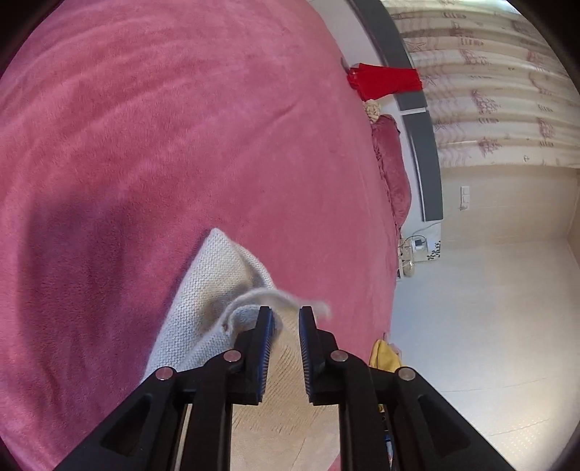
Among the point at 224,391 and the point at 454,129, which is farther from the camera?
the point at 454,129

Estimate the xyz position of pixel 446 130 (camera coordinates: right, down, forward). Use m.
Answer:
(1.128, -0.853, 1.087)

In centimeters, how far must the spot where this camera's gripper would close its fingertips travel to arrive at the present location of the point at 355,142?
70.6

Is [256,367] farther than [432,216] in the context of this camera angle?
No

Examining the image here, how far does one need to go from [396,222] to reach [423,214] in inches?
20.84

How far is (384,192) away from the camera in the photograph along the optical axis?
44.53 inches

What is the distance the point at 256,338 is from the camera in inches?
3.62

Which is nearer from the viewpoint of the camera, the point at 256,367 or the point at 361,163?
the point at 256,367

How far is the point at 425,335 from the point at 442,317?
0.773 feet

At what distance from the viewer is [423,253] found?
6.343ft

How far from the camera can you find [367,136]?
88.9 cm

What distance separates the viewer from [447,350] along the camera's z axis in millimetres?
1354

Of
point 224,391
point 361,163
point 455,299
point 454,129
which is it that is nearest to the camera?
point 224,391

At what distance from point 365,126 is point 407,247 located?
1.308m

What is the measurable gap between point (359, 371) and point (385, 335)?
0.920m

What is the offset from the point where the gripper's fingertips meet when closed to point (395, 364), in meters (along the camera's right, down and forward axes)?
(0.362, 0.330, 0.473)

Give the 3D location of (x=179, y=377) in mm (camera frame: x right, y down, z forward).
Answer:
(-39, 46, 67)

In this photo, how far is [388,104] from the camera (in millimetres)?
1110

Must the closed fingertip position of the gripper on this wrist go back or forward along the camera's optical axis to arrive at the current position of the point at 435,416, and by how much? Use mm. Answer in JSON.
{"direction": "back", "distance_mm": 87}

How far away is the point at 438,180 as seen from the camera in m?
1.394

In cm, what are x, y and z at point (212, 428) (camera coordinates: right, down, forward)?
(-1.9, 4.7, 4.4)

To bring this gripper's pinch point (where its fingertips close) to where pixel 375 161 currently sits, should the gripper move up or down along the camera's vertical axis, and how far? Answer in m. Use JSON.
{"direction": "up", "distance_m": 0.484}

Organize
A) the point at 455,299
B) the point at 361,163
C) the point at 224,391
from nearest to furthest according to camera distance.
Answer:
the point at 224,391, the point at 361,163, the point at 455,299

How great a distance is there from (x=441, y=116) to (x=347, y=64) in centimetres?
72.3

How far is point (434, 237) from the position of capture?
1778mm

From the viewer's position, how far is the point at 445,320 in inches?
60.44

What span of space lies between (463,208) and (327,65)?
1810 millimetres
